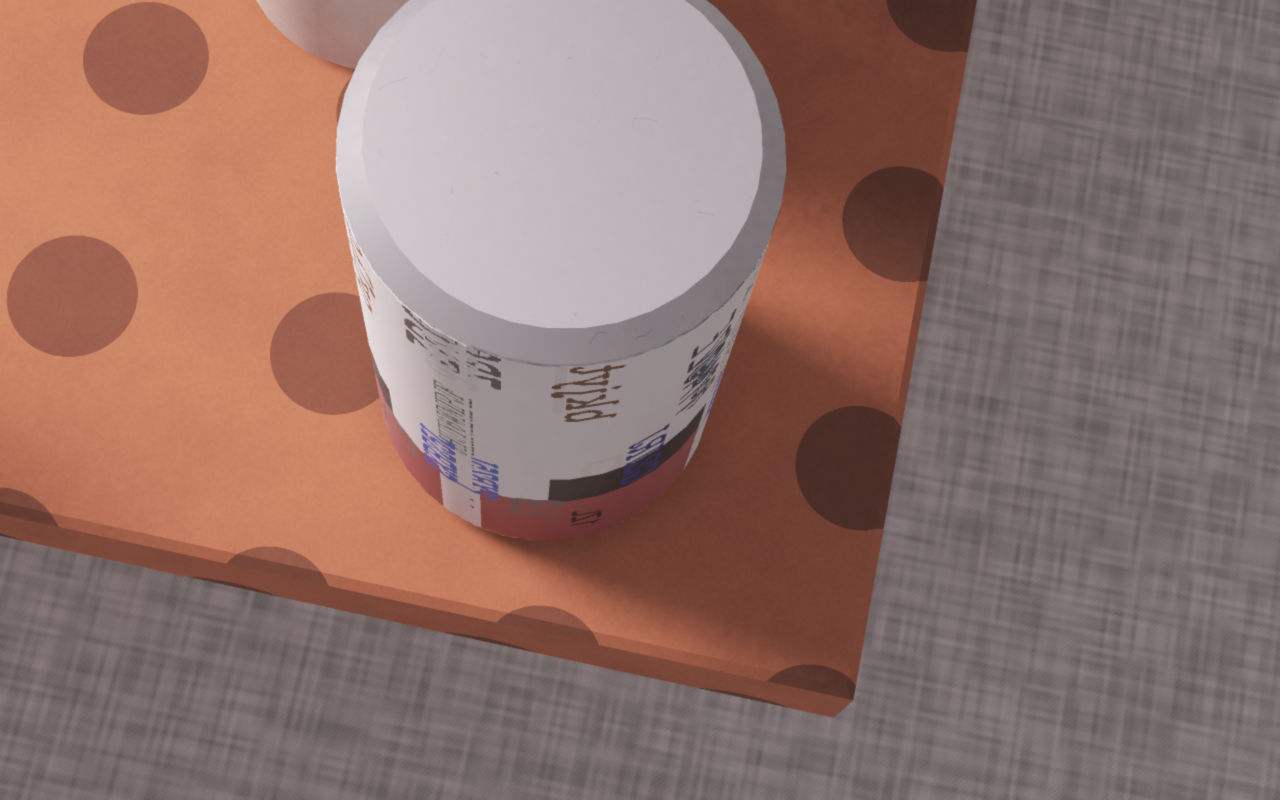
<question>what depth is the can at [555, 244] at
A rough figure will do. Tell me briefly.</question>
<answer>It's about 29 centimeters away.</answer>
<question>How far away from the viewer does the surface at [331, 174] sit? A rough figure will do. Tell me briefly.</question>
<answer>Approximately 42 centimeters.</answer>
<question>closer to camera: the surface at [961, 21] or the surface at [950, 561]? Tell me briefly.</question>
<answer>The surface at [961, 21] is nearer the lens.</answer>
<question>Which one is closer up, the surface at [327, 185] or the surface at [591, 310]? Tell me briefly.</question>
<answer>The surface at [591, 310] is nearer the lens.</answer>
